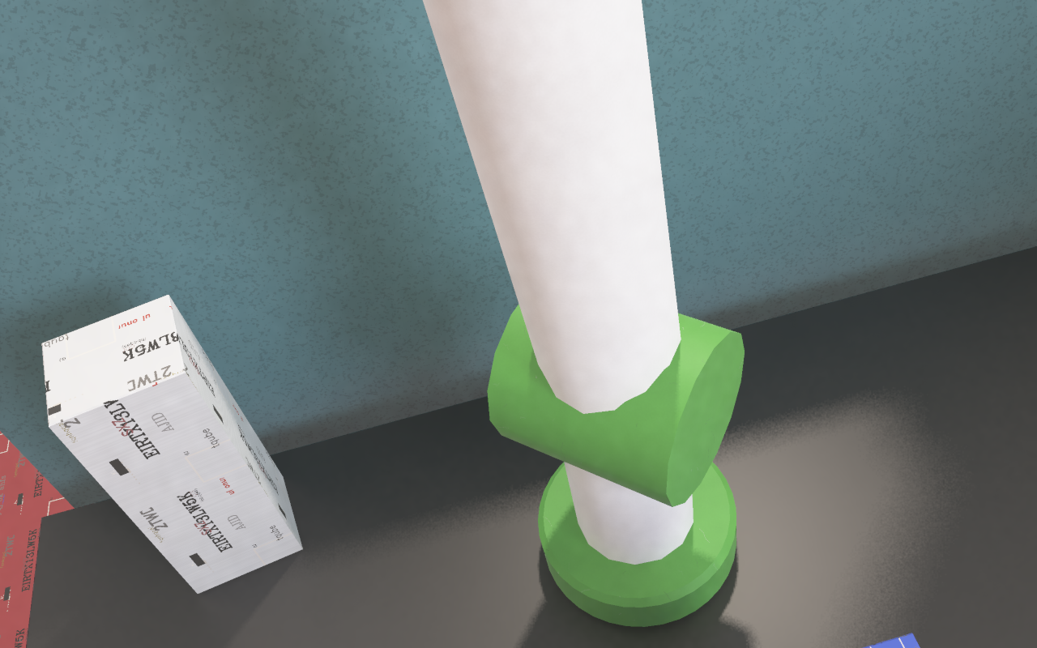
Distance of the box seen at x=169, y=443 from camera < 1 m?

Yes.

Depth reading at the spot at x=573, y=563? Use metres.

0.61 m.

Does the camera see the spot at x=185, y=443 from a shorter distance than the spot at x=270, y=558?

Yes.

